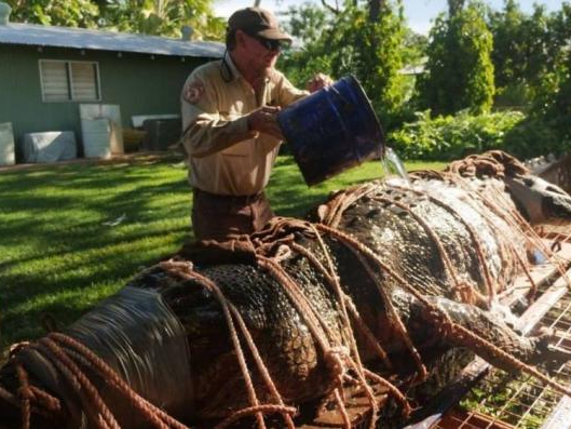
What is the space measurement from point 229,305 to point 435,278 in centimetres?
129

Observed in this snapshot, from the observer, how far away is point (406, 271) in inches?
111

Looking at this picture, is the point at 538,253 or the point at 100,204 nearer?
the point at 538,253

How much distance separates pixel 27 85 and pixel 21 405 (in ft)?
44.0

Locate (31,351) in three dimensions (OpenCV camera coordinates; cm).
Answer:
(-74, 40, 174)

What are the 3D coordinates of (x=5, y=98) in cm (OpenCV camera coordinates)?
(-612, -253, 1311)

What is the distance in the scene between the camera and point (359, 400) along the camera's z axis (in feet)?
7.68

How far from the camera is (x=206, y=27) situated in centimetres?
2357

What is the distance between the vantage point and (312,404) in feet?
7.55

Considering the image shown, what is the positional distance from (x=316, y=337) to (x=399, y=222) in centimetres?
104

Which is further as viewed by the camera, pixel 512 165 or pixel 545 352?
pixel 512 165

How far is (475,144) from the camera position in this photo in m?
11.8

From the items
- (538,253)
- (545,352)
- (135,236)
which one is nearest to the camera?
(545,352)

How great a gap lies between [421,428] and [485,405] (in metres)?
0.98

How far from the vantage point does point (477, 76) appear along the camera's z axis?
1490 centimetres

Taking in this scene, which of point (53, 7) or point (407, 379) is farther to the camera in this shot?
point (53, 7)

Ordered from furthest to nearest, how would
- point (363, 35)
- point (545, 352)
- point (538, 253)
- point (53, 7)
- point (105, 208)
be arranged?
1. point (53, 7)
2. point (363, 35)
3. point (105, 208)
4. point (538, 253)
5. point (545, 352)

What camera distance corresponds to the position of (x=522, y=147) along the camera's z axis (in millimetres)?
9917

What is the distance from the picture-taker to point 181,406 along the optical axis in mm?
1919

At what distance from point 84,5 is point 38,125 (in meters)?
10.9

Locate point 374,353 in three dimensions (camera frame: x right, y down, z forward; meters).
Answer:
(0.38, 0.59, 2.54)

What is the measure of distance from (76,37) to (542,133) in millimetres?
10682

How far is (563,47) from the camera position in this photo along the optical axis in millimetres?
22325
